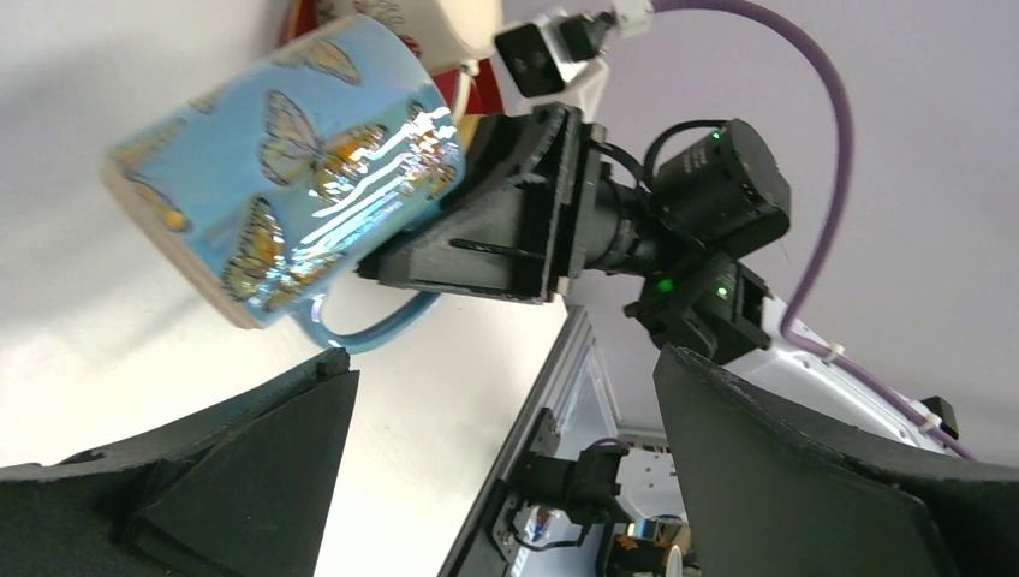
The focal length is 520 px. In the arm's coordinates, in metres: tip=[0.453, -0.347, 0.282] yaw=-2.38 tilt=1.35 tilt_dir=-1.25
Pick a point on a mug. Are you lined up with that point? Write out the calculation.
Mug: pixel (302, 162)
Spot straight below the gripper: (86, 372)
Error right in the image: about -0.023 m, after correcting for the viewing angle (in raw pixels, the point is right of the landing spot)
Error up in the image: about 0.066 m
Image right, in the arm's axes = (cos(yaw), sin(yaw)) = (cos(-2.38), sin(-2.38)) = (-0.724, -0.690)
Image up, in the arm's axes = (-sin(yaw), cos(yaw)) = (0.690, -0.724)
Move = error right * image right + error up * image up = -0.023 * (-0.724, -0.690) + 0.066 * (0.690, -0.724) = (0.062, -0.032) m
Target = tip + move = (0.453, -0.347) + (0.062, -0.032) = (0.515, -0.379) m
Length of the move = sqrt(0.062^2 + (-0.032)^2) = 0.070 m
Lined up (within 0.02 m)? 0.070 >= 0.02, so no
